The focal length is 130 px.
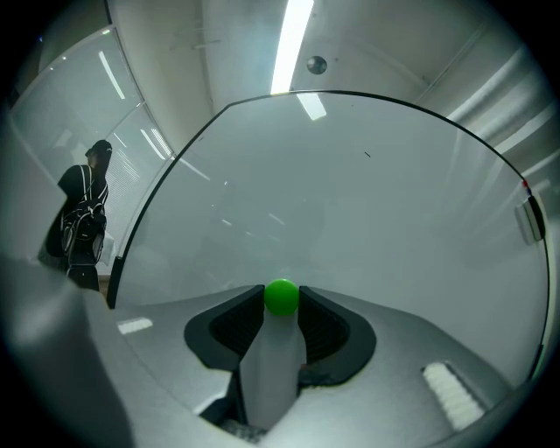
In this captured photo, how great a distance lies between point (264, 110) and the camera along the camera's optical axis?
0.774 feet

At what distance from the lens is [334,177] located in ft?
0.450

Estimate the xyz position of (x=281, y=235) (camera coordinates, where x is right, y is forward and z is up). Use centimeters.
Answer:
(-0.1, 12.6, -1.4)

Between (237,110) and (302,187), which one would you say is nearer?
(302,187)

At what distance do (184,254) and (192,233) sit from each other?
0.029m

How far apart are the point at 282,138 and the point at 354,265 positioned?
0.628 feet

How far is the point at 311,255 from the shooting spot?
0.113m

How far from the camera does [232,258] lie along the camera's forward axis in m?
0.128

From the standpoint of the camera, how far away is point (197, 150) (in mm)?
235

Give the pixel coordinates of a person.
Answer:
[82, 222]

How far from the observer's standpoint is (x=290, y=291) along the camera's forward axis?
0.102 meters

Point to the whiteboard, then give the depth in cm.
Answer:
[368, 202], 11.8 cm

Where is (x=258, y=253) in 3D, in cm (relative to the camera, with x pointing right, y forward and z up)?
(-2.3, 12.5, -3.1)

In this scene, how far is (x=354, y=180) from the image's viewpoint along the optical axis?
0.130 meters

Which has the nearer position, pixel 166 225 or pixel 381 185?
pixel 381 185

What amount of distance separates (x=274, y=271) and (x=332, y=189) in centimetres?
10.0

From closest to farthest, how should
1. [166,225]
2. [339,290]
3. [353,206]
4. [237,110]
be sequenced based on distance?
1. [339,290]
2. [353,206]
3. [166,225]
4. [237,110]

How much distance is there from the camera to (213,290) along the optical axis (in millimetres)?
120

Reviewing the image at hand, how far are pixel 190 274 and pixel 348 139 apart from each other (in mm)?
266

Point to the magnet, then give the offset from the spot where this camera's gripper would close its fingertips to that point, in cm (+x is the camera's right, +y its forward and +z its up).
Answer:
(281, 297), offset (0.6, -0.5, -1.1)
